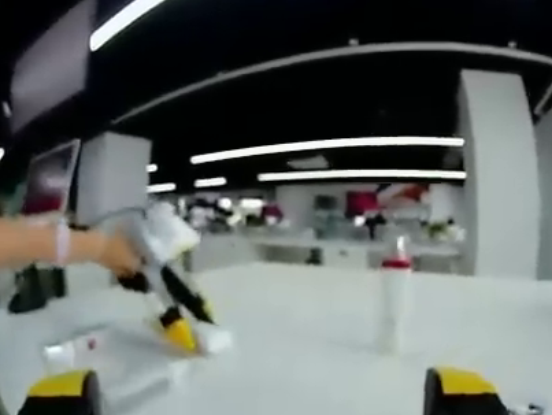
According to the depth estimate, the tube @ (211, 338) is 34.5 cm from the camera.
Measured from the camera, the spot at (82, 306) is 49.0 cm away.
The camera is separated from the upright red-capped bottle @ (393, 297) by 35.4 cm.
